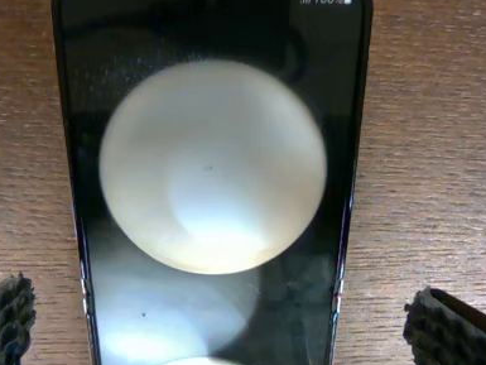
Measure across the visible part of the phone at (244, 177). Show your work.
True size ≈ 7.1 cm
Edges: (71, 177), (354, 177)
Apparent size = 354 − 71 = 283 px
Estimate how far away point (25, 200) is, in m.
0.113
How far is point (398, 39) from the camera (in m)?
0.101
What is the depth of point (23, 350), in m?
0.092
